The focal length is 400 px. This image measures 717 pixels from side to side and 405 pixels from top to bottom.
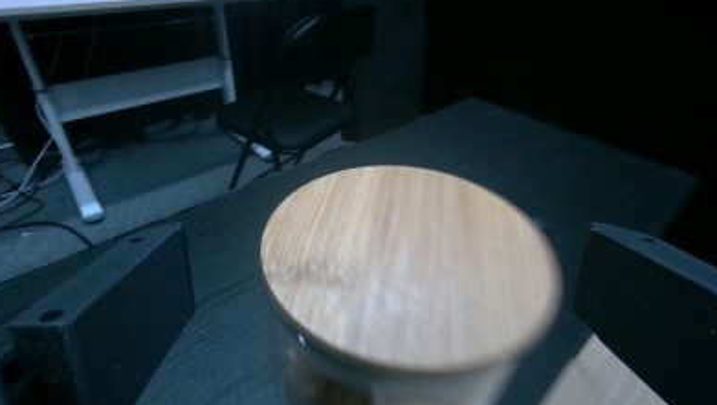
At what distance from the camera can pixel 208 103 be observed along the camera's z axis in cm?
219.7

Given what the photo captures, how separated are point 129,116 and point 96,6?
85.6cm

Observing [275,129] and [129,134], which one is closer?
[275,129]

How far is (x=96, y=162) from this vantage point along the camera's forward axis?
1.768m

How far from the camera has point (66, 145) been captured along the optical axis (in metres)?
1.555

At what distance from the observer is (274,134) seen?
46.33 inches

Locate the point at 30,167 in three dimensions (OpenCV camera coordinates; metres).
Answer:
(-1.434, -0.152, 1.691)

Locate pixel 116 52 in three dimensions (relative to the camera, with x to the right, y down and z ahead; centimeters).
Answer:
(-103.8, -64.5, 167.7)

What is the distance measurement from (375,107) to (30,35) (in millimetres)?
1260

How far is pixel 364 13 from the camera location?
4.032 feet

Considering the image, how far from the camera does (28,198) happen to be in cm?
153.6

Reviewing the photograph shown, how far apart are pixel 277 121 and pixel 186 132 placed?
3.399 feet

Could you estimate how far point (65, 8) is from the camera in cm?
117.5

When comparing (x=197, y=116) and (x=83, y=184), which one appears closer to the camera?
(x=83, y=184)

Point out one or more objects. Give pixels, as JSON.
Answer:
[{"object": "lid", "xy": [409, 262]}]

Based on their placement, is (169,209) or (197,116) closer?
(169,209)

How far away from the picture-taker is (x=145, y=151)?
187.7 centimetres

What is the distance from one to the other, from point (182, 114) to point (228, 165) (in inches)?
23.40
